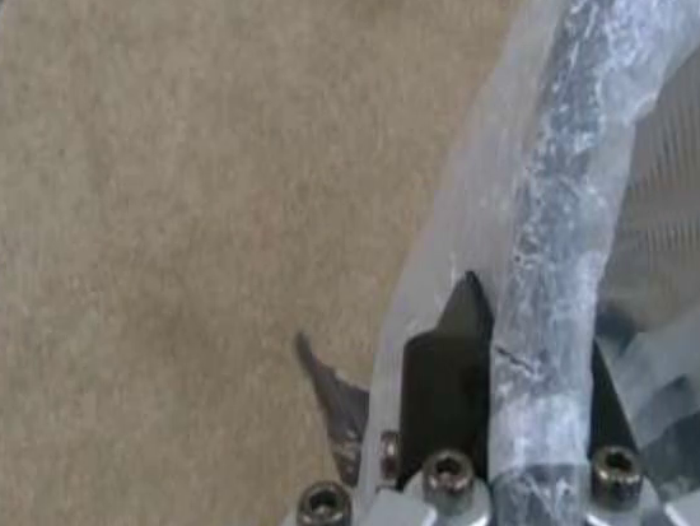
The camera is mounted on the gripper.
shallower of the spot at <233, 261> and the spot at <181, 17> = spot at <233, 261>
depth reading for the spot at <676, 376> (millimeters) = 248
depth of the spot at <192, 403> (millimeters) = 431
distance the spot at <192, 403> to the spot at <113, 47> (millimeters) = 244
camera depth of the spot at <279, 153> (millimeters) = 499
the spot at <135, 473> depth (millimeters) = 417
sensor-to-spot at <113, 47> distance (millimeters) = 543
